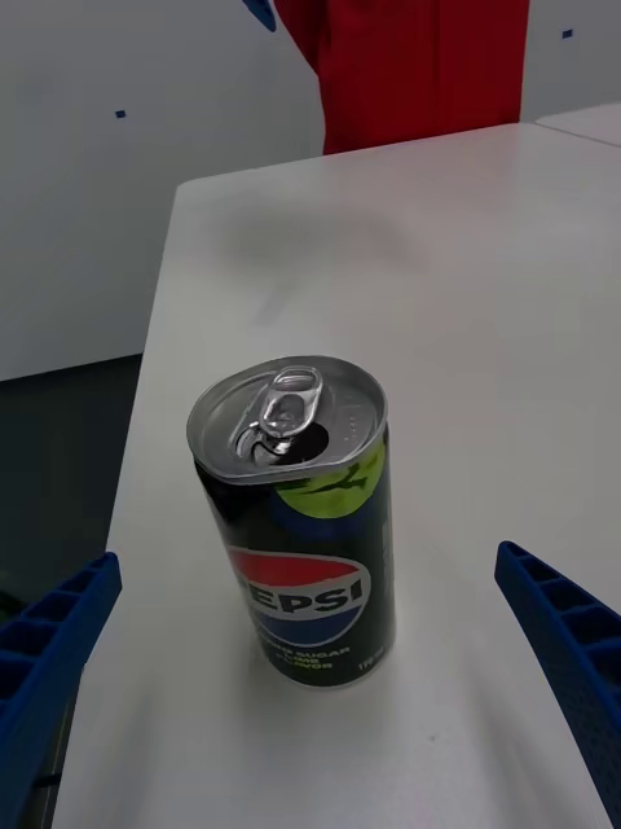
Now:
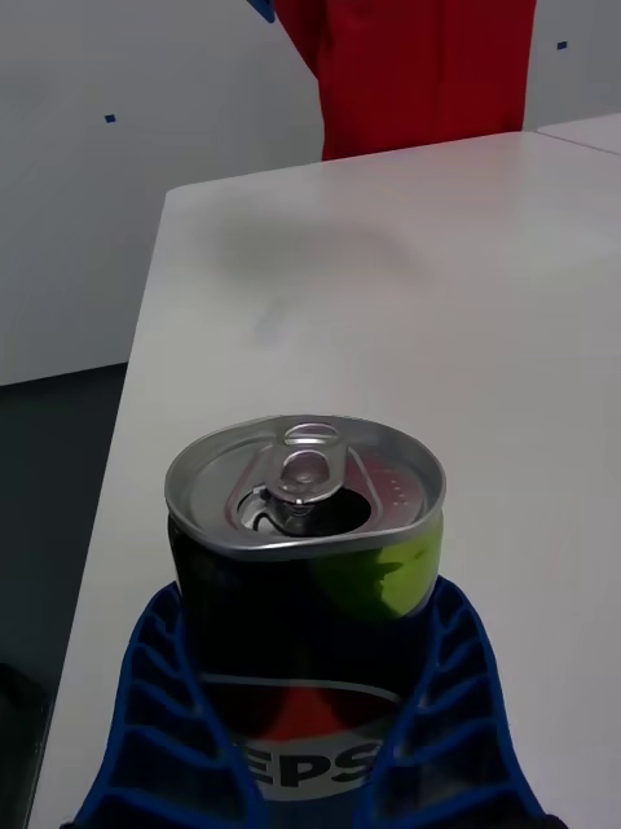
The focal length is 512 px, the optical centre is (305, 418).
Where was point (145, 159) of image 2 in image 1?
[152, 156]
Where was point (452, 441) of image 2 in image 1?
[432, 403]
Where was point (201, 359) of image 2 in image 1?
[211, 338]
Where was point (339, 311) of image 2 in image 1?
[336, 295]
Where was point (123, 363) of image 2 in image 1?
[136, 354]
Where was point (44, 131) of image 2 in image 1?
[54, 129]
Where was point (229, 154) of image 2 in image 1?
[234, 149]
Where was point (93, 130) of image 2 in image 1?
[102, 127]
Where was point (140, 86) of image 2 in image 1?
[147, 83]
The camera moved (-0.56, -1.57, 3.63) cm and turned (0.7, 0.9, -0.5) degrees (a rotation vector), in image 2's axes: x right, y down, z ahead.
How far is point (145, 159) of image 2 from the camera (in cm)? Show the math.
Match in image 1: (152, 156)
Lens distortion: small
With the camera's turn undone = (152, 156) rotated by (-0.7, -0.9, 0.5) degrees = (146, 161)
Shift in y = 161 - 159 = 2 px, too small to triangulate
Depth by eye: about 147.4 cm
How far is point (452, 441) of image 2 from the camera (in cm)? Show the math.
Match in image 1: (432, 403)
Lens distortion: small
With the camera's turn undone = (432, 403) rotated by (-0.7, -0.9, 0.5) degrees = (424, 410)
Shift in y = 410 - 441 = -31 px
Pixels from centre = 410 - 418 = -8 px
Depth = (focal length * move down - pixels from centre * move ahead) / shift = (512 * (-1.57) - (-8) * 3.63) / (-31) = (-803.84 - (-29.04)) / (-31) = -774.8 / (-31) = 25.0 cm
